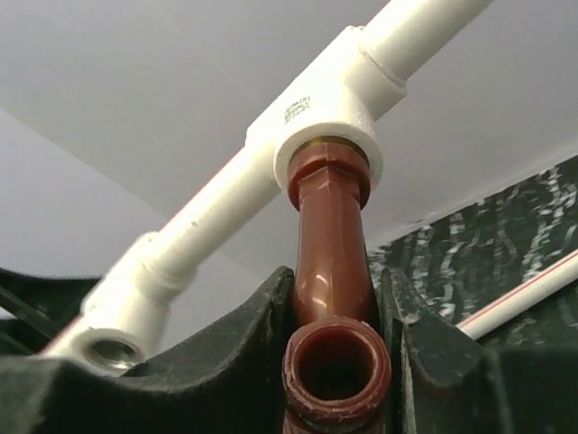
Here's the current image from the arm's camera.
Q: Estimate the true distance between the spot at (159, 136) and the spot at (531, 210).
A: approx 22.9 inches
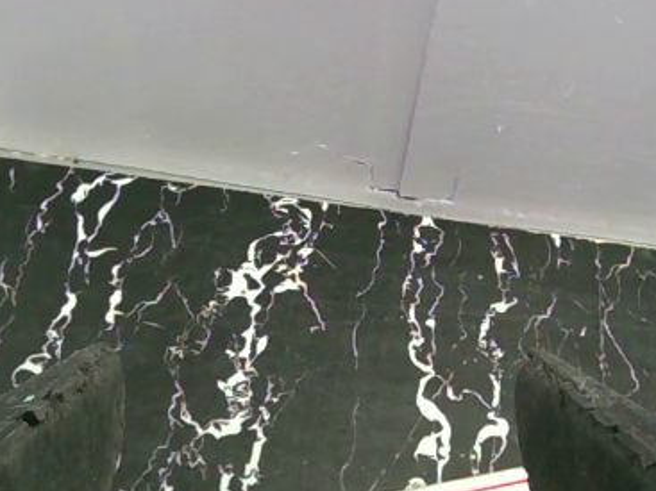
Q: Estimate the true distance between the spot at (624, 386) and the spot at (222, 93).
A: approx 14.3 inches
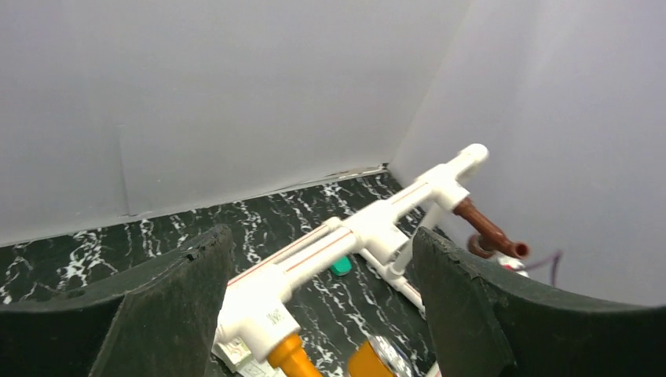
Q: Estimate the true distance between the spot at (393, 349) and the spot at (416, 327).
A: approx 21.6 inches
